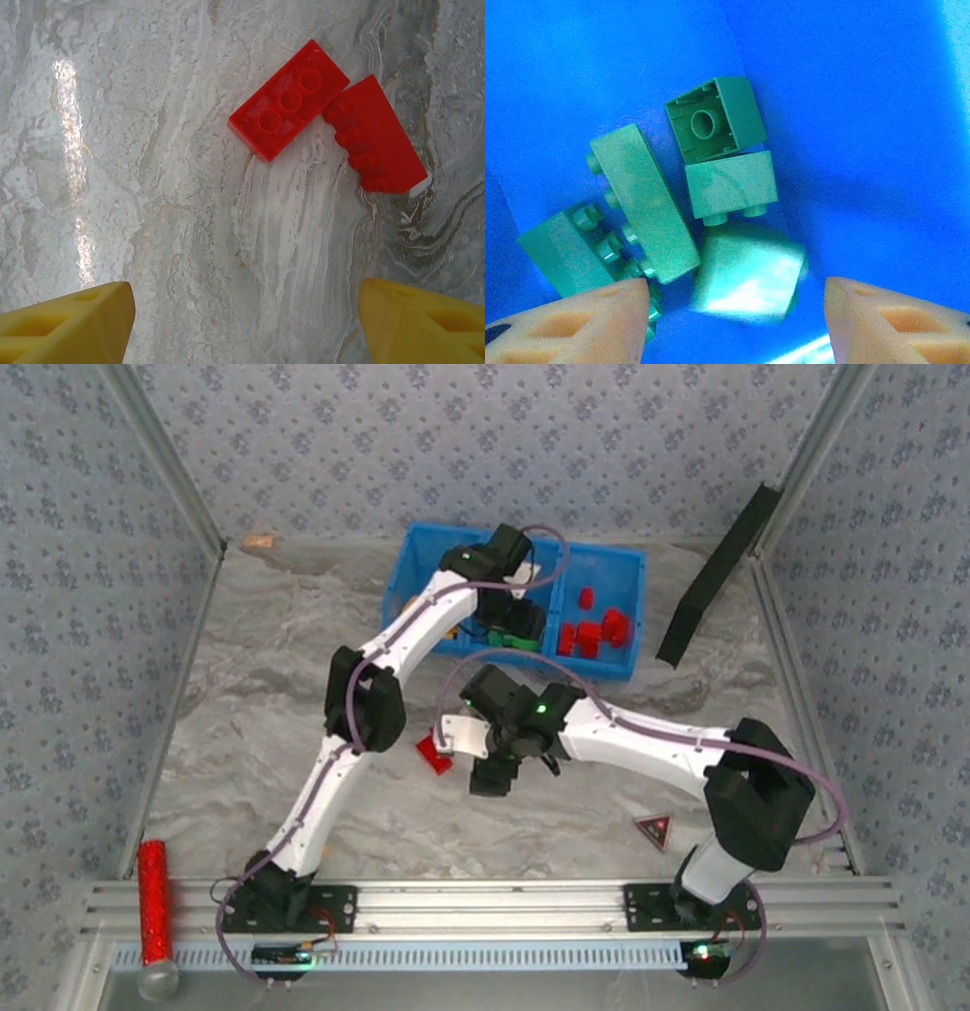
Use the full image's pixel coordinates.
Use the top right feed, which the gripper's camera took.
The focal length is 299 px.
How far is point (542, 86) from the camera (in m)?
0.135
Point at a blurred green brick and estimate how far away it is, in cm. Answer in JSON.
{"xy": [746, 277], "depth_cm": 12.0}
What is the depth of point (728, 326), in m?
0.150
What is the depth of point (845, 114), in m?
0.086
